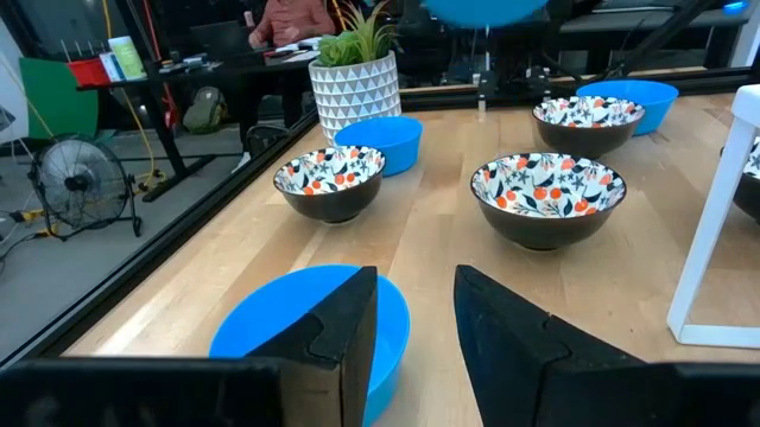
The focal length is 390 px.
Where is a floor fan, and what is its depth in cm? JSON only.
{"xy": [80, 179], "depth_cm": 205.8}
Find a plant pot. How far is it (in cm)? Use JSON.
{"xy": [354, 88], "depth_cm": 54.6}
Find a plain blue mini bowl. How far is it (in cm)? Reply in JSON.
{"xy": [653, 94], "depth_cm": 53.6}
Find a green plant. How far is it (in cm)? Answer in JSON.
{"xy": [362, 43], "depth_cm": 54.2}
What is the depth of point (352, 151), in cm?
46.1
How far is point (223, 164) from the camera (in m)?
2.743
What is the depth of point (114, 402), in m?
0.036
